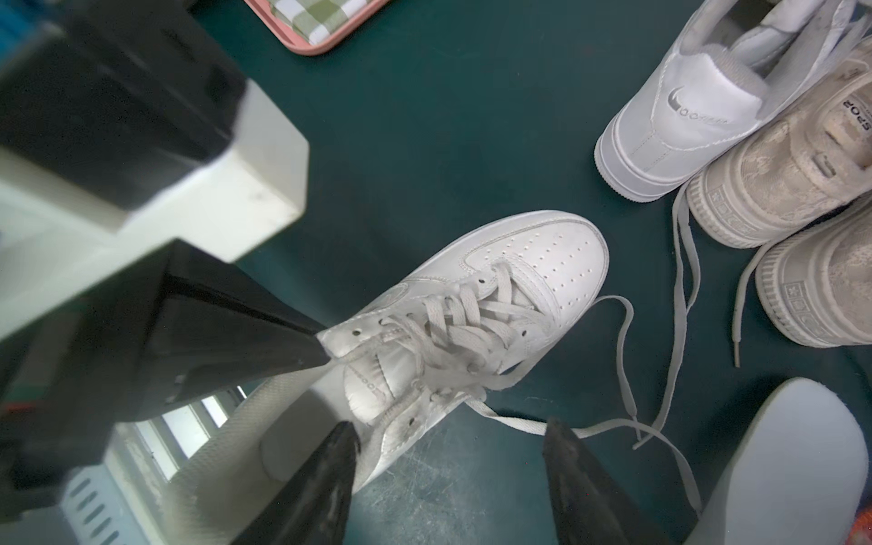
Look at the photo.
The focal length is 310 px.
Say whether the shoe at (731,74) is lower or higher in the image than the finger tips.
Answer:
higher
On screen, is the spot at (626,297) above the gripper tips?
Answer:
yes
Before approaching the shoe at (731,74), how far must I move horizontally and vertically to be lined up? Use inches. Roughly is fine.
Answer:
right by 6 in and up by 4 in
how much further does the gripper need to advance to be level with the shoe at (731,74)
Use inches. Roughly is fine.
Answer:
5 in
